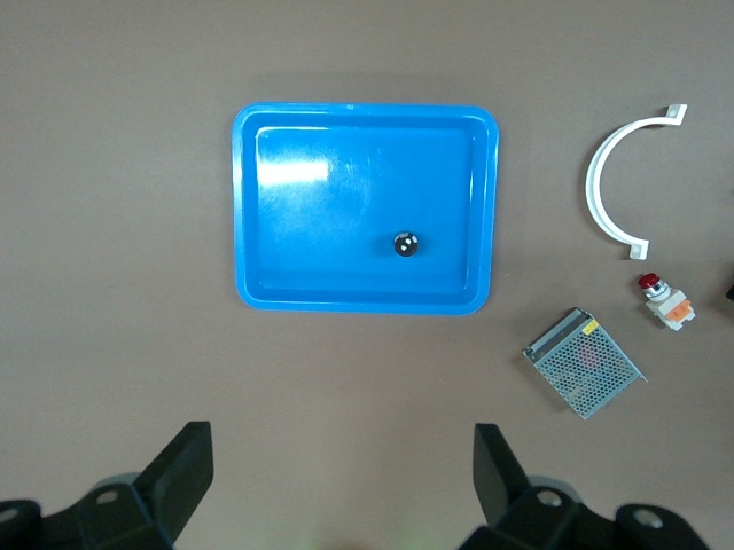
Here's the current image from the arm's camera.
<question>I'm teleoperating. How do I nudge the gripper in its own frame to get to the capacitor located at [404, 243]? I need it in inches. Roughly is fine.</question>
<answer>right by 2 in, up by 3 in and forward by 16 in</answer>
